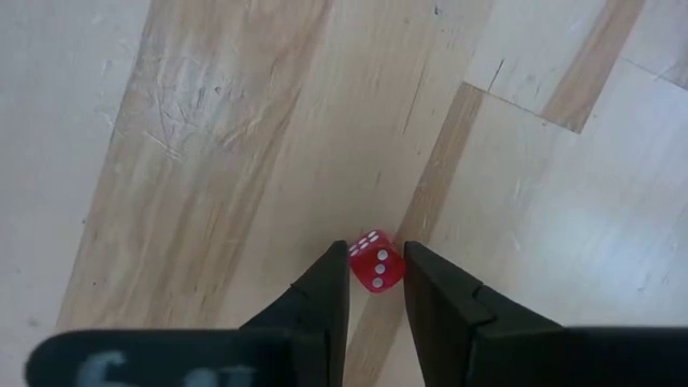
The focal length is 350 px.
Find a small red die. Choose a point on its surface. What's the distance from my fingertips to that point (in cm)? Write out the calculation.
Where the fingertips would meet: pixel (378, 257), depth ~ 11.0 cm
Small red die: pixel (378, 267), depth ~ 10.4 cm
Forward = object depth - fingertip depth = 10.4 - 11.0 = -0.6 cm
Right of the fingertips ~ 0.0 cm
Down from the fingertips ~ 0.2 cm
Straight-line distance = sqrt(forward**2 + right**2 + down**2) = sqrt((-0.6)**2 + 0.0**2 + 0.2**2) = 0.6 cm
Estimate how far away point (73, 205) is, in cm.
10.1
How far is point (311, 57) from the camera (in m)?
0.10
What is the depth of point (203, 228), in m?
0.11
